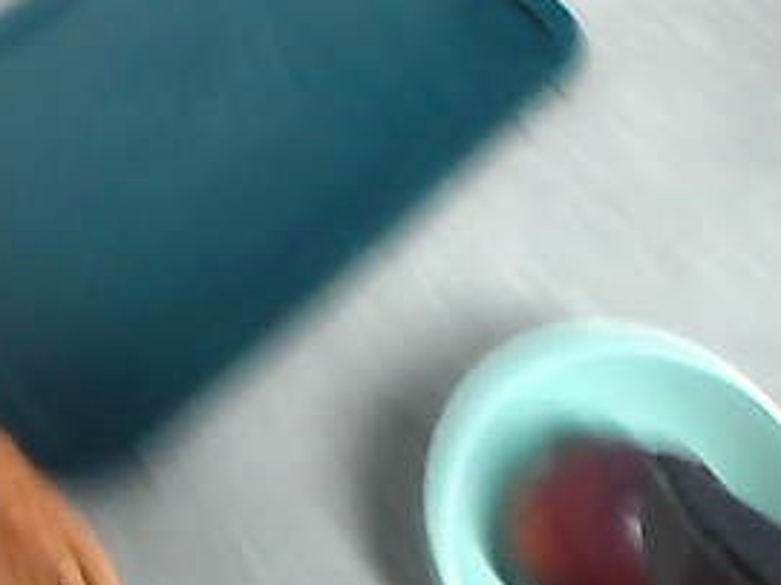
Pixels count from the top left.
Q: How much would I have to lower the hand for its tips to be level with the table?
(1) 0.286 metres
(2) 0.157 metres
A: 1
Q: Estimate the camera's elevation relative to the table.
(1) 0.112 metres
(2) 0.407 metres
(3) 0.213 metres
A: 2
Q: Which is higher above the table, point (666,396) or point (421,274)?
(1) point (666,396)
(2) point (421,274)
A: 1
